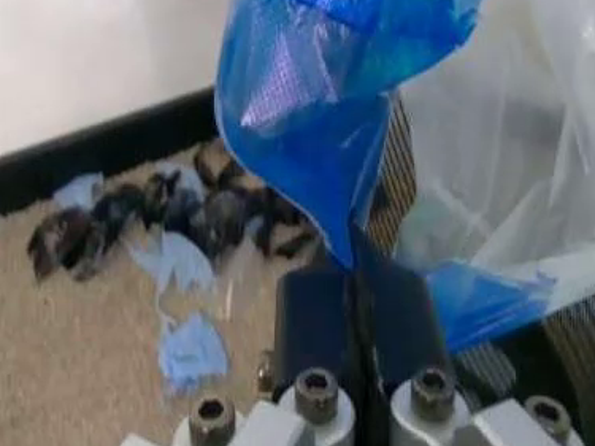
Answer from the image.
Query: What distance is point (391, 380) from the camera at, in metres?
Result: 0.090
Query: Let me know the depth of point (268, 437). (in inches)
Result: 2.8
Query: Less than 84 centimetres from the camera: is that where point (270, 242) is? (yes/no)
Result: yes
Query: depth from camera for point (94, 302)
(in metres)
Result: 0.472
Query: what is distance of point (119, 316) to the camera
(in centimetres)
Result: 46.3
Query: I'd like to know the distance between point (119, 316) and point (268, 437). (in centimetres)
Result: 42.3
